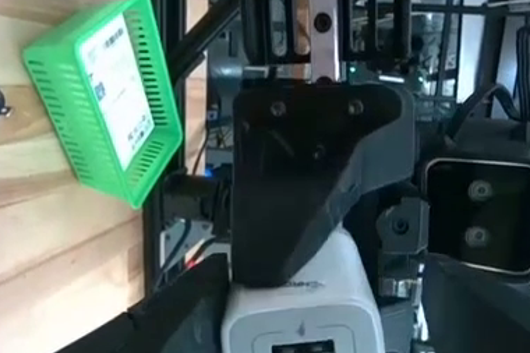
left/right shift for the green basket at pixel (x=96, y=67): Left: 16.2 centimeters
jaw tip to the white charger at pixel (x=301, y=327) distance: 2.4 centimeters
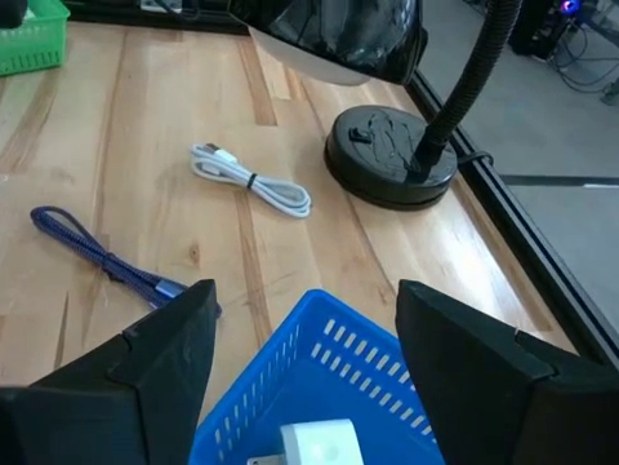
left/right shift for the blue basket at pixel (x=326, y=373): Right: 2.1 centimeters
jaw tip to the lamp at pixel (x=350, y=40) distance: 18.9 centimeters
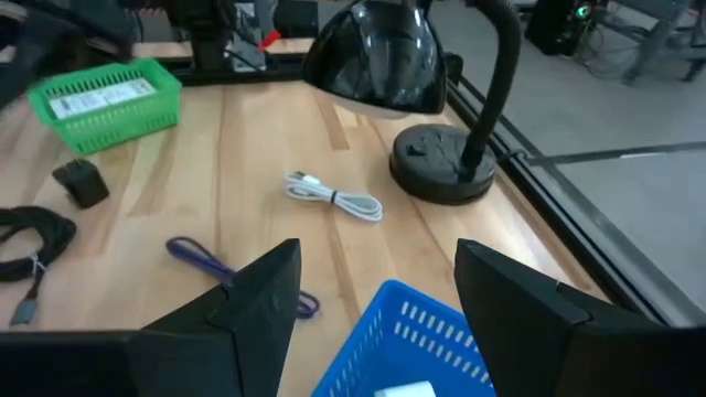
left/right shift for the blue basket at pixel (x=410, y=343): Right: 3.6 centimeters
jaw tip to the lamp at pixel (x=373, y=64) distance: 21.0 centimeters
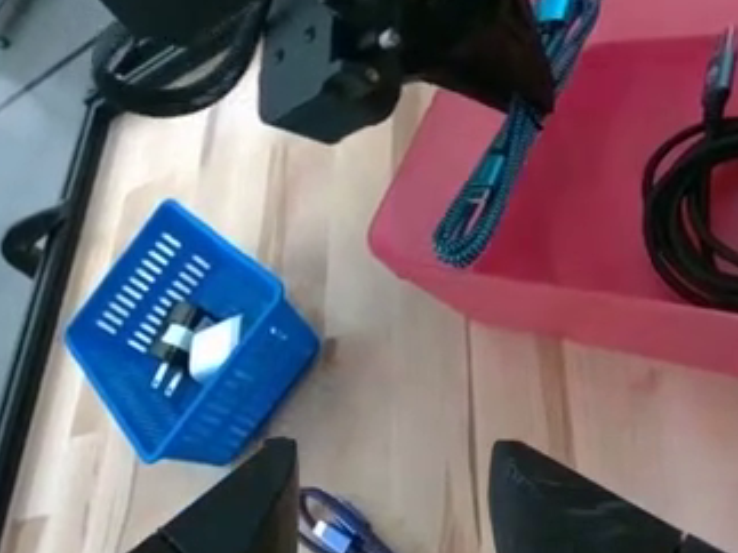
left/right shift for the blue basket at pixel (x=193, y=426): Left: 7.9 centimeters
